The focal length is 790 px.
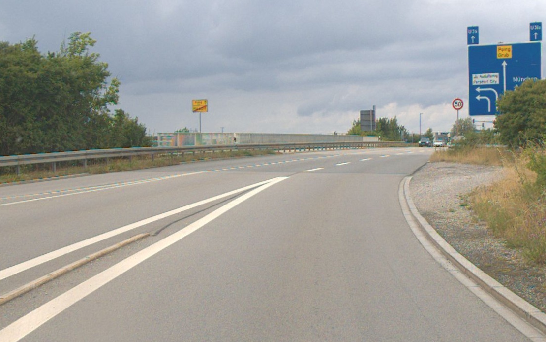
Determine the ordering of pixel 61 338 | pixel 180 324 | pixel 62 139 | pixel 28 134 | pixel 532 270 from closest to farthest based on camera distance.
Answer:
1. pixel 61 338
2. pixel 180 324
3. pixel 532 270
4. pixel 28 134
5. pixel 62 139

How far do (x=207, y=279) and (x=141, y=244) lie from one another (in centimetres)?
306

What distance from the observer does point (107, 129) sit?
3925cm

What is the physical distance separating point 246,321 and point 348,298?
1.35 m

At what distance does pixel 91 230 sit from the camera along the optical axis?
13.5 m

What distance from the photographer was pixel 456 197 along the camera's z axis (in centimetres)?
1841

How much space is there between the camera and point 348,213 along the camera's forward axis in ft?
53.6

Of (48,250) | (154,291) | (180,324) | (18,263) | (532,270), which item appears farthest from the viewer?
(48,250)

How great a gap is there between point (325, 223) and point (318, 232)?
4.30ft

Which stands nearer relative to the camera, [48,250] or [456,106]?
[48,250]

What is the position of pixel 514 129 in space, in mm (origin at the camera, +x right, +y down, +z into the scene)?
(9751, -1596, 31747)

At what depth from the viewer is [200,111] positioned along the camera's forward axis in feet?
138

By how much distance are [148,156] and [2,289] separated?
34.6 metres

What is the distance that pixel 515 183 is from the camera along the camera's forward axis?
12.9 meters

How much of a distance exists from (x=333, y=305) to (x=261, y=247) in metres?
4.05

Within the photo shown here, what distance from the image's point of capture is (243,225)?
14.2 m

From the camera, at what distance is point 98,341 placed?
6.19 m

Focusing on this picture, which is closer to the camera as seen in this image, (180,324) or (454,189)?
(180,324)

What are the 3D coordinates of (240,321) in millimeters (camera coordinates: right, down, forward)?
(-277, 1237, 6956)

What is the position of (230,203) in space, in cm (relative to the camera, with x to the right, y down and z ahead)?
(-97, 71, 1842)

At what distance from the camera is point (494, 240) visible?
1142 cm

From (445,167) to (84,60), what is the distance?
17.1 metres

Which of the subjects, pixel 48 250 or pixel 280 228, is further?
pixel 280 228
